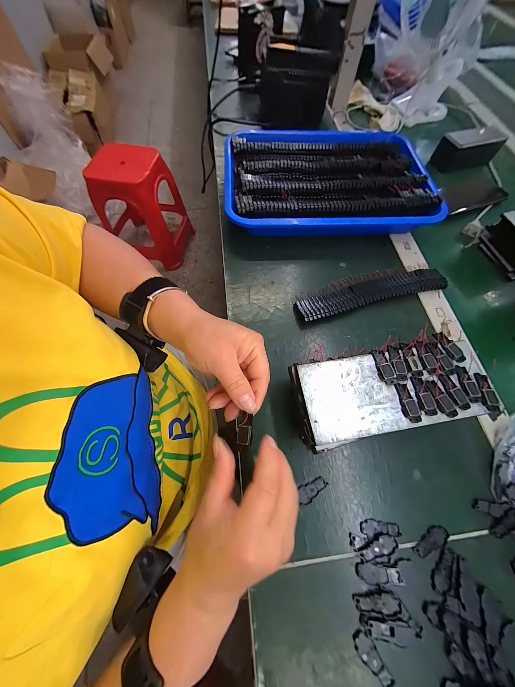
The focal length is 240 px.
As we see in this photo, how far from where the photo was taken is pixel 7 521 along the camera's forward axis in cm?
14.9

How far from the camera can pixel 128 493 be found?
0.21 m

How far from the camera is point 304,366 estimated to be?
0.25m

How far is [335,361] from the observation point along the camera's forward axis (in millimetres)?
254

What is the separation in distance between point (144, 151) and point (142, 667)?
5.021ft

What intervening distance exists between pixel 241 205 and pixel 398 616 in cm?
51.3

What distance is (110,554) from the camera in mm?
189

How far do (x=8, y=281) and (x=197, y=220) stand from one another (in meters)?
1.65

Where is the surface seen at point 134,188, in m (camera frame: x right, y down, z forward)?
(-0.549, -0.692, 1.056)

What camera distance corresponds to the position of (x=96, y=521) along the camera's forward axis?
0.603 feet

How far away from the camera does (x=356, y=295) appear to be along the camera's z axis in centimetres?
34.4

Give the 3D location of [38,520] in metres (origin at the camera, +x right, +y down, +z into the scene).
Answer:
(-0.149, 0.121, 0.162)

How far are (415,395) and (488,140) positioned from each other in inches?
24.23

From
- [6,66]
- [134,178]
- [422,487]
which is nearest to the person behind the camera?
[422,487]

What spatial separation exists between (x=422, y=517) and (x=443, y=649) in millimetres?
95

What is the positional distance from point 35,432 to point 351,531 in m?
0.29

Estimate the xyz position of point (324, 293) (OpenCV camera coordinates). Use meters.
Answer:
(0.099, -0.074, 0.352)

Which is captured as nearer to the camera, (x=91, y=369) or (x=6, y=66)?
(x=91, y=369)

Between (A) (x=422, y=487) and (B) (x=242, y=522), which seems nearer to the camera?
(B) (x=242, y=522)

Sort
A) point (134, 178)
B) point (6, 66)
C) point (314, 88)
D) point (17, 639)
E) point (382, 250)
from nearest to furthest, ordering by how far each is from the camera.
point (17, 639) < point (382, 250) < point (314, 88) < point (134, 178) < point (6, 66)

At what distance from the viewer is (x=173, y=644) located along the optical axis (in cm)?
17.4

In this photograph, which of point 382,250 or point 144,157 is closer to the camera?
point 382,250

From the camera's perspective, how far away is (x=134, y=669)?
0.18 meters
